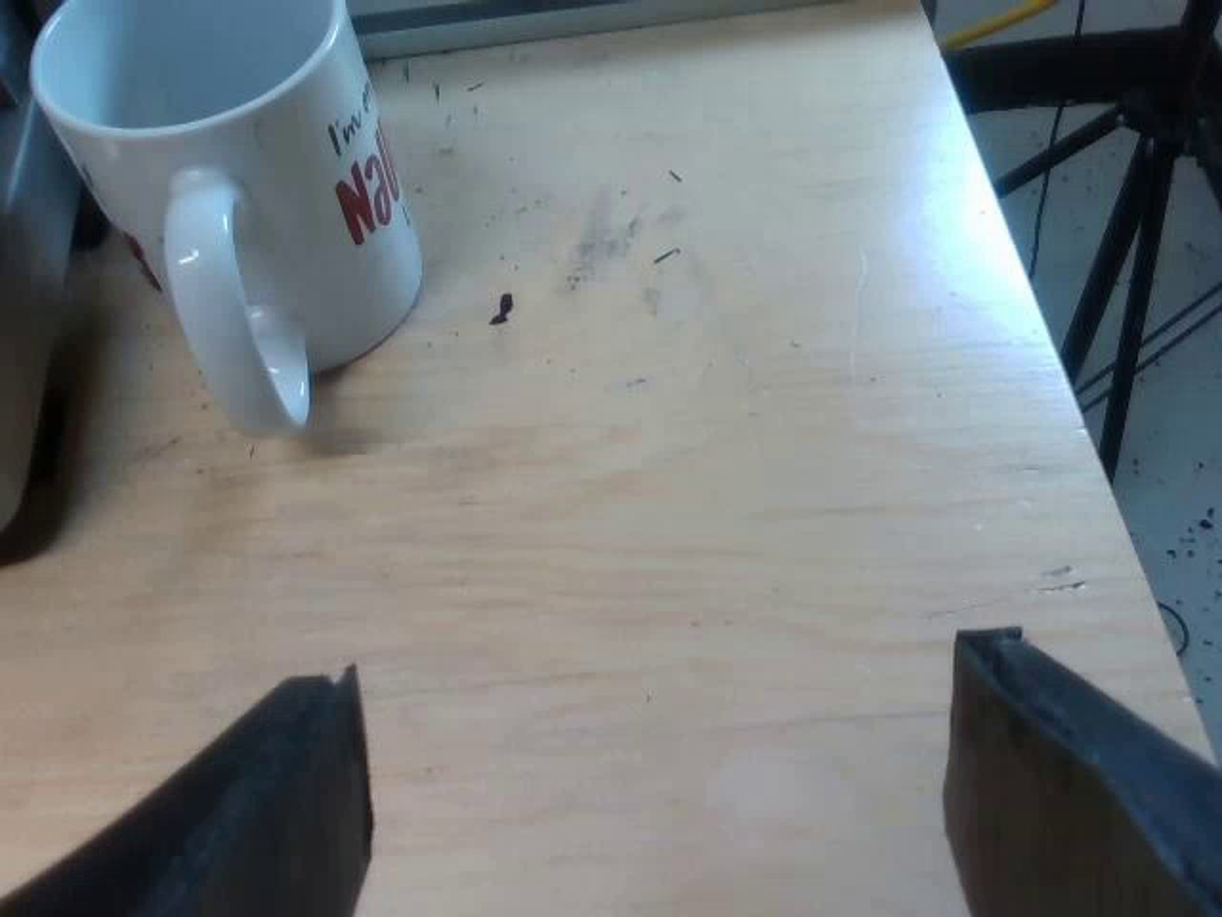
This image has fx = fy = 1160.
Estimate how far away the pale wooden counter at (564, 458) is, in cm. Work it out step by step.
Actual span: about 29.5 cm
Edges: (65, 458), (1095, 458)
Apparent span = 1095 - 65 = 1030 px
Depth = focal length * actual span / apparent span = 1160 * 29.5 / 1030 = 33.2 cm
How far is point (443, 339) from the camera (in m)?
0.364
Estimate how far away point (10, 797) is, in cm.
29.0
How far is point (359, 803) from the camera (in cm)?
11.0
